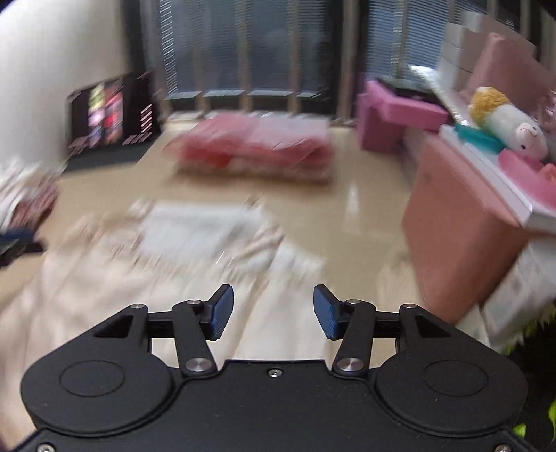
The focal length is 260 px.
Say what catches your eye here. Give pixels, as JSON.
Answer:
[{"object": "plush toy", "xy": [504, 118]}]

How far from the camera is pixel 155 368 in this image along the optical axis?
5.1cm

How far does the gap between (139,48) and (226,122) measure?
55.0 cm

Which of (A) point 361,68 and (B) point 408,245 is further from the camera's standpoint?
(A) point 361,68

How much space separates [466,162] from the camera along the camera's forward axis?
0.652 feet

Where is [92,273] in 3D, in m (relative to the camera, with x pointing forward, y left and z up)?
(0.257, 0.222, -0.058)

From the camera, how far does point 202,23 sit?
517 mm

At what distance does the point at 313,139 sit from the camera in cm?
39.3

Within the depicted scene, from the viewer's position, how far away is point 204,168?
0.429m

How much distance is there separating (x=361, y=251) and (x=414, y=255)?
2.63 inches

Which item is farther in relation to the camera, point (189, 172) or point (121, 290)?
point (189, 172)

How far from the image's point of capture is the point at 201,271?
27.2cm

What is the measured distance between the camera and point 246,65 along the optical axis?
0.583 metres

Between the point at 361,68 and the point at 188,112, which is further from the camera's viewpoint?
the point at 188,112

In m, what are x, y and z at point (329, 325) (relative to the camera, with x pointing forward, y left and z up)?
(0.096, -0.022, -0.039)

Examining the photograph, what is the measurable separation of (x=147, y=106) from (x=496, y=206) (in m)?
0.686

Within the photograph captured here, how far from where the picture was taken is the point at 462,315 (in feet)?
0.627

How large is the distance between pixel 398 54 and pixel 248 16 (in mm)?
394
